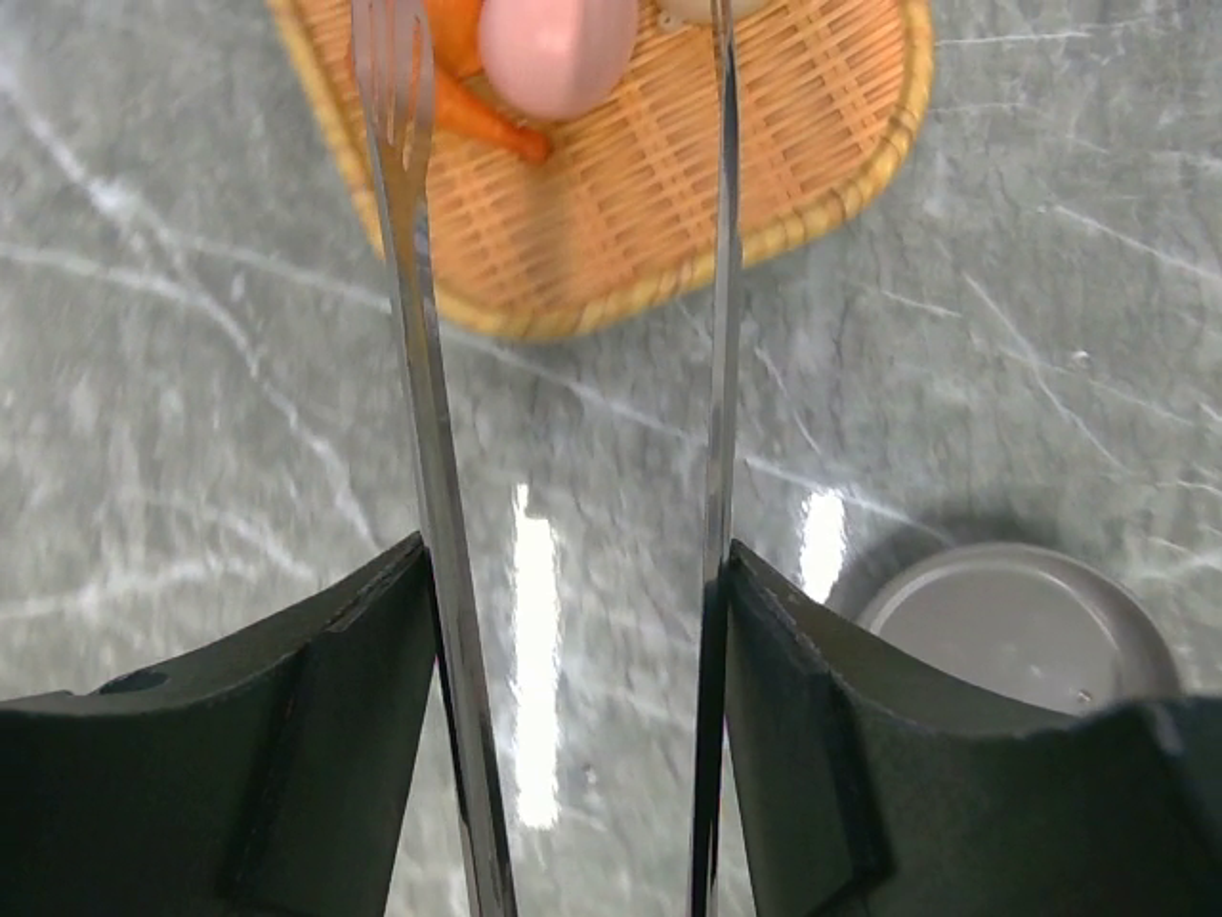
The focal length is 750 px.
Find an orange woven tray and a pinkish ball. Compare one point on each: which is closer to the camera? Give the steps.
Orange woven tray: pixel (631, 211), depth ≈ 25.8 cm
Pinkish ball: pixel (554, 48), depth ≈ 22.6 cm
Depths: 22.6 < 25.8
Closer: pinkish ball
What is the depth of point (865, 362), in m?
0.28
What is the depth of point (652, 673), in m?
0.29
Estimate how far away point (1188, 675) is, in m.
0.29
